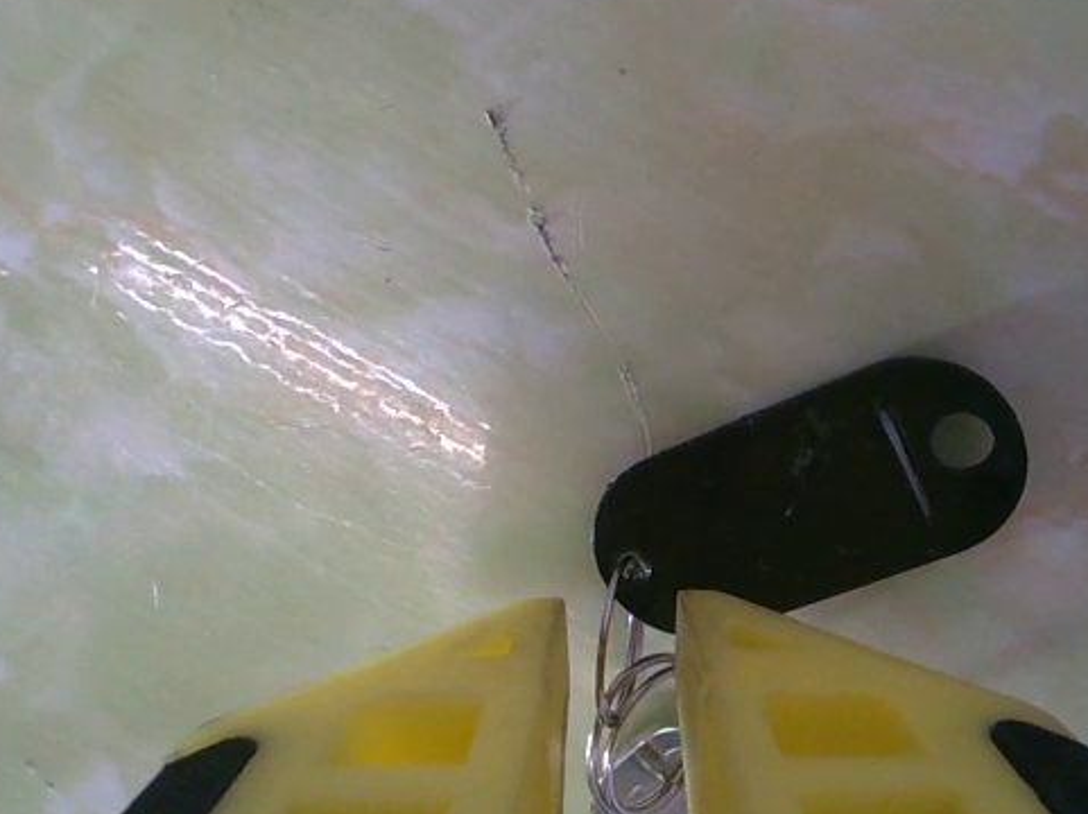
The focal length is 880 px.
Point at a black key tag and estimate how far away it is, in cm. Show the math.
Pixel: (878, 473)
Endpoints: (773, 407), (846, 590)
Size in pixels = sqrt((846 - 773)**2 + (590 - 407)**2) = 197 px
Real size ~ 2.2 cm
Depth = focal length * real size / size in pixels = 880 * 2.2 / 197 = 9.8 cm
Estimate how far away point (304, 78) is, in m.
0.095
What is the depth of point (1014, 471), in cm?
9.2
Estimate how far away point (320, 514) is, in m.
0.109
